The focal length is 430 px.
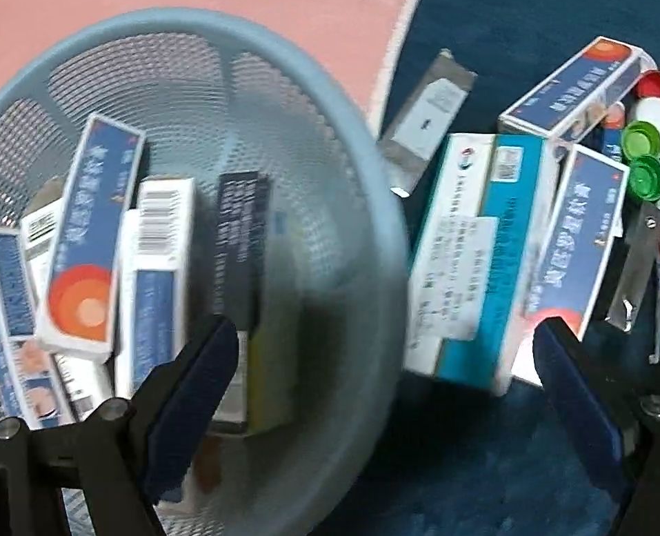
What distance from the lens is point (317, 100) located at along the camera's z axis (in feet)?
0.512

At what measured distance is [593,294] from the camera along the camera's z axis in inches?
7.04

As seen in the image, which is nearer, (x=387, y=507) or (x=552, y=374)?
(x=552, y=374)

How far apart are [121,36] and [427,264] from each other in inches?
7.57

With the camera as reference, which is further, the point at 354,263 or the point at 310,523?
the point at 354,263

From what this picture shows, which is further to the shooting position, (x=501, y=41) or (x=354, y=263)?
(x=501, y=41)

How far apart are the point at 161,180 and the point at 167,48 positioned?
3.20 inches

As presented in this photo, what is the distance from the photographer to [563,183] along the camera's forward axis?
193mm

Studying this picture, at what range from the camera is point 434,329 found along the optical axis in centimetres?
18.0

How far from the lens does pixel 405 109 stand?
0.691ft

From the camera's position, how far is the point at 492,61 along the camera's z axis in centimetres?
24.9

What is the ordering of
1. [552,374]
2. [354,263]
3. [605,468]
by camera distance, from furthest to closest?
[354,263] → [552,374] → [605,468]

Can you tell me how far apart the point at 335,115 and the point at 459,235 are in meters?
0.082

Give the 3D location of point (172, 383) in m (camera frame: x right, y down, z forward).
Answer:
(-0.035, 0.026, 0.086)

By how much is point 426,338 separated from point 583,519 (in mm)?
146

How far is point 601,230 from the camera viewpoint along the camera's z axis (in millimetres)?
183

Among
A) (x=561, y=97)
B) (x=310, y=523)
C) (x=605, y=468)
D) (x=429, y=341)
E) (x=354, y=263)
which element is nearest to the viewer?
(x=605, y=468)

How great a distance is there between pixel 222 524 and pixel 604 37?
36.6cm

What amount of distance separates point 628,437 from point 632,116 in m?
0.255

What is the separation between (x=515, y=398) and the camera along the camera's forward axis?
0.646ft

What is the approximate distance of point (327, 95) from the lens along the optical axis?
155 millimetres

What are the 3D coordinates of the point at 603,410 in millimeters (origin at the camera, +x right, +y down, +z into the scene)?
(52, 30, 68)

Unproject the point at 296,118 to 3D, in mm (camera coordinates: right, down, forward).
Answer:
(-15, -64, 177)
